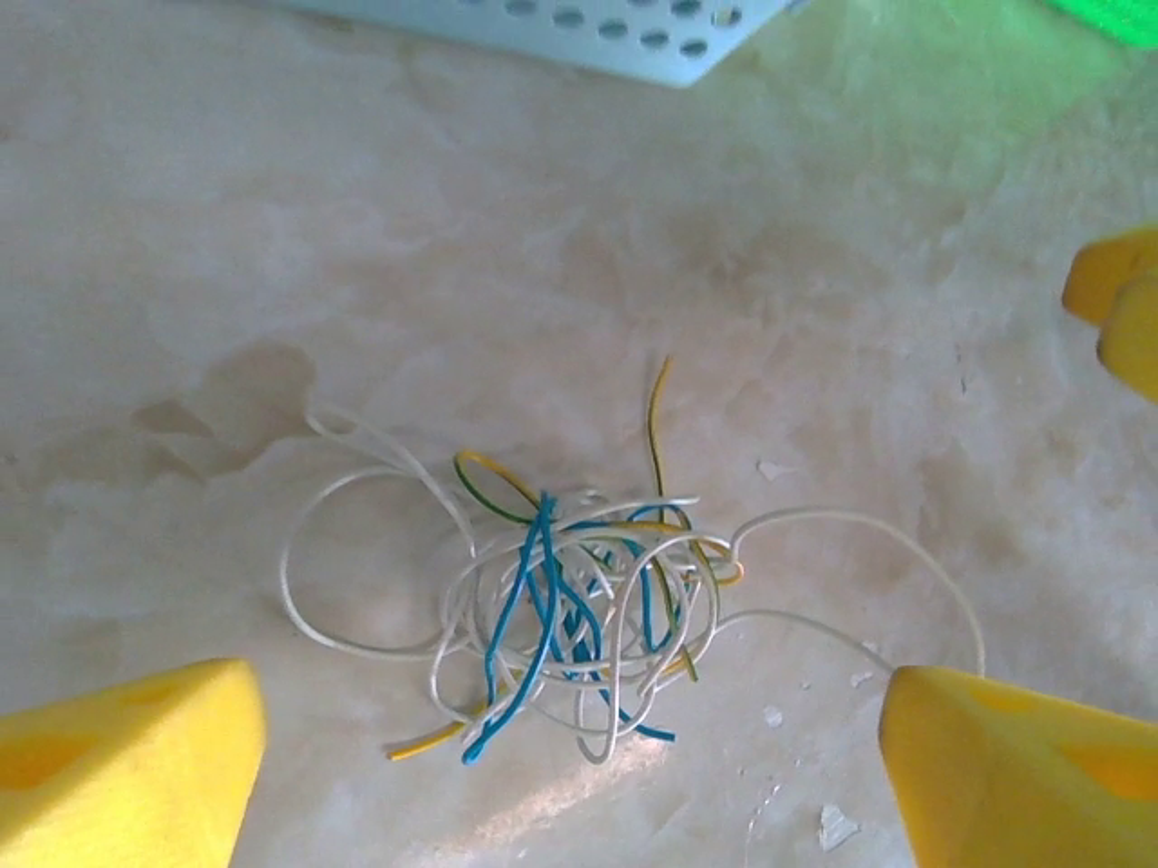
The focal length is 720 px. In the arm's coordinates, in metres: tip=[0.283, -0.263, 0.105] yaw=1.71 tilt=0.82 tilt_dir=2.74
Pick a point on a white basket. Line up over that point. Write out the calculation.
White basket: at (654, 40)
Spot straight below the gripper: (391, 652)
Error right in the image ≈ 0.061 m
Error up in the image ≈ 0.179 m
Image right, in the arm's axes = (cos(yaw), sin(yaw)) = (cos(1.71), sin(1.71)) = (-0.139, 0.990)
Image up, in the arm's axes = (-sin(yaw), cos(yaw)) = (-0.990, -0.139)
Move = error right × image right + error up × image up = 0.061 × (-0.139, 0.990) + 0.179 × (-0.990, -0.139) = (-0.186, 0.036) m
Goal = tip + move = (0.283, -0.263) + (-0.186, 0.036) = (0.097, -0.227) m
Distance to move = √((-0.186)² + 0.036²) = 0.189 m
Already lined up (within 0.02 m)? 0.189 ≥ 0.02, so no
